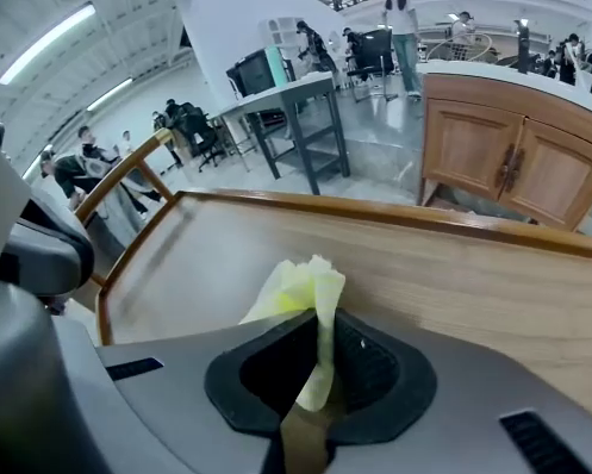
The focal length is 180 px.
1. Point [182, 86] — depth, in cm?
343.6 cm
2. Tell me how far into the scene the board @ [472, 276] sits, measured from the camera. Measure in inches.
3.2 in
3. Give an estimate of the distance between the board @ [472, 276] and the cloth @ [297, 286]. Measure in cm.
11.5 cm
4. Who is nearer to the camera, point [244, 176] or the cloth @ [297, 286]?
The cloth @ [297, 286]
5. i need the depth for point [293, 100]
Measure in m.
0.844 m
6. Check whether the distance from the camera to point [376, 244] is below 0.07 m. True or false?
False
